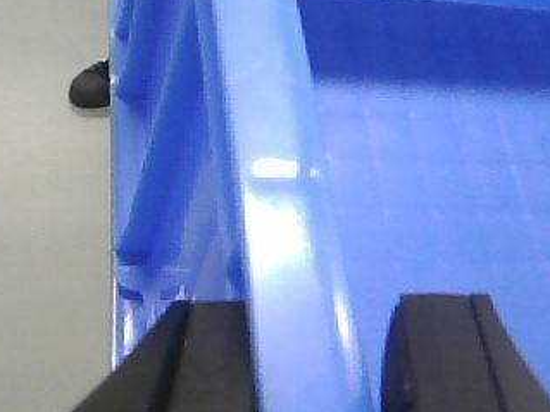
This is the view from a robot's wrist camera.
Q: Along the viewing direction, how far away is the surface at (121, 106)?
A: 57.8 centimetres.
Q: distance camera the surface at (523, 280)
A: 32.1 centimetres.
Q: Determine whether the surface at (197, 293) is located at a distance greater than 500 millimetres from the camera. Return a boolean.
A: False
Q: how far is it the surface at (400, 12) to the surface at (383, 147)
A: 6.8 centimetres.
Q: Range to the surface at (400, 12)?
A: 36.4 centimetres.
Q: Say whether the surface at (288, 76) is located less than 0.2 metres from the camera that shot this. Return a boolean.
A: True
